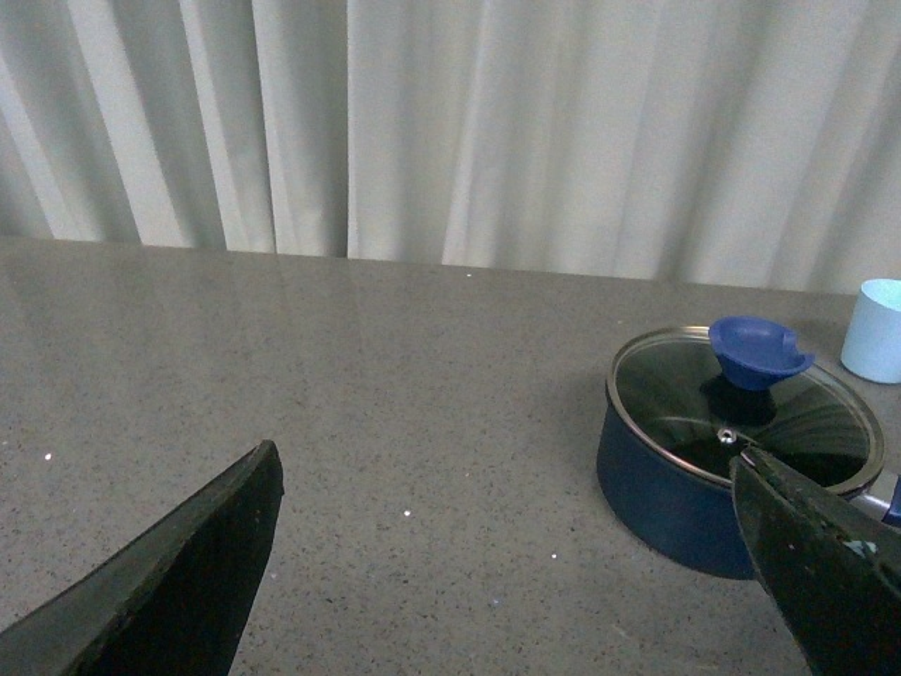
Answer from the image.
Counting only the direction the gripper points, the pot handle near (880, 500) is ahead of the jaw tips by 159 millimeters.
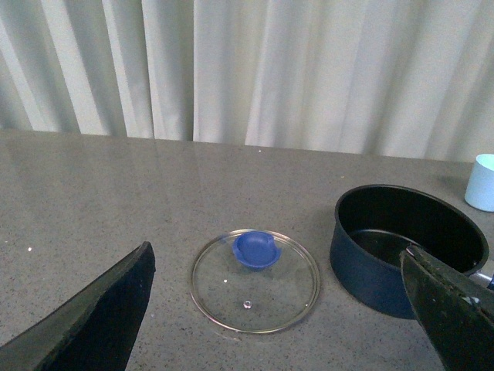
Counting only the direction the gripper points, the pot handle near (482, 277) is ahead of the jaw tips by 161 millimeters.
